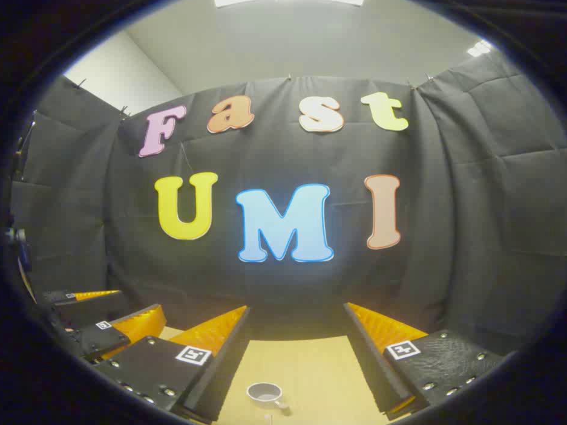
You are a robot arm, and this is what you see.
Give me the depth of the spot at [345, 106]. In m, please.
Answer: 0.852
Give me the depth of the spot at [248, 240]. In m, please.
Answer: 0.672
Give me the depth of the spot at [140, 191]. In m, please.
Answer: 0.778
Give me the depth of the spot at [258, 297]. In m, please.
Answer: 0.642
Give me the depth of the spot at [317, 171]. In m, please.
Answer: 0.721
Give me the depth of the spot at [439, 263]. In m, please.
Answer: 0.625
